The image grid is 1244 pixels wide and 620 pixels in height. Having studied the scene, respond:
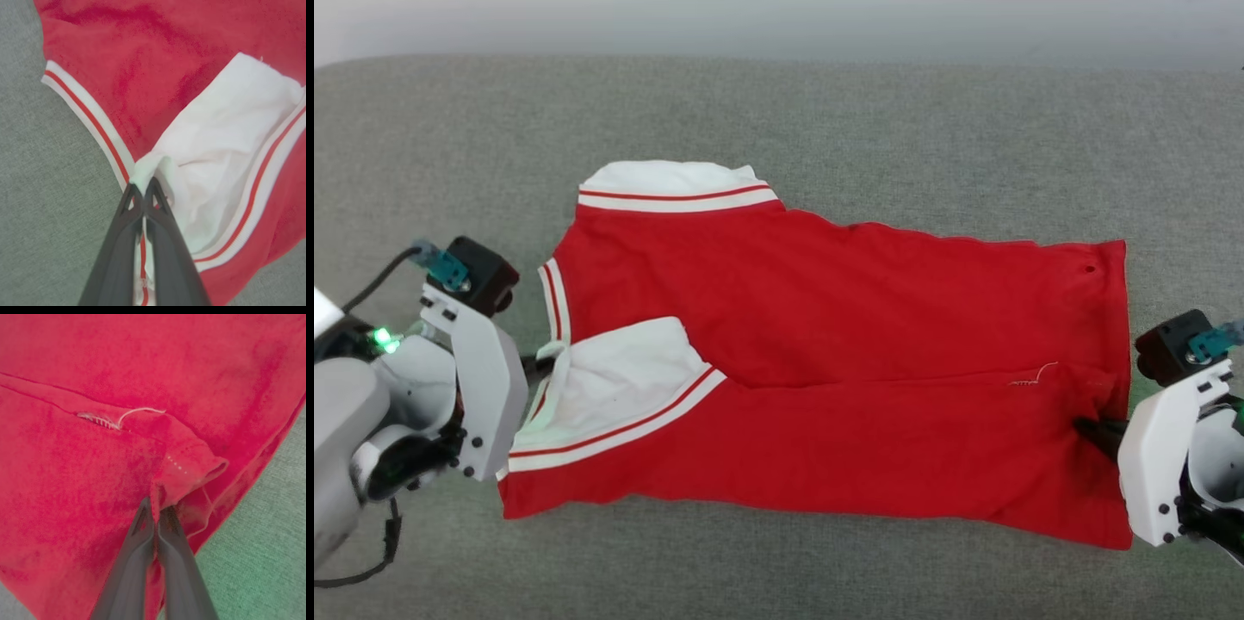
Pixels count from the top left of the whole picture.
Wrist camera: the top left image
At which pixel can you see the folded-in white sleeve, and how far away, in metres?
(224,140), 0.142 metres

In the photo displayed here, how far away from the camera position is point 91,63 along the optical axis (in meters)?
0.141

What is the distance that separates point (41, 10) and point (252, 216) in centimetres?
21.2

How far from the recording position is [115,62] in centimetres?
14.3

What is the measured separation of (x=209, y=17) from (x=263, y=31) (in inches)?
1.71

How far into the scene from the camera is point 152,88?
14.8 cm

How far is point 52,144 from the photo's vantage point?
0.151 metres

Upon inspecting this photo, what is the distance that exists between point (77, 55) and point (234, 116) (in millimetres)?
116

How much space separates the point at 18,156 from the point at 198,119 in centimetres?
13.1

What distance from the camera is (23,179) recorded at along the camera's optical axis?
0.490 ft

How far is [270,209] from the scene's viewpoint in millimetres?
149

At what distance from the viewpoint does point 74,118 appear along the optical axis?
151 mm

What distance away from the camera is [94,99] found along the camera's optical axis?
14.2cm

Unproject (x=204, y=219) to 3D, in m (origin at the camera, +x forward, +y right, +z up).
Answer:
(0.141, 0.034, -0.044)

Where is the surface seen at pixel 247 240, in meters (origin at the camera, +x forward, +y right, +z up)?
(0.145, 0.064, -0.060)
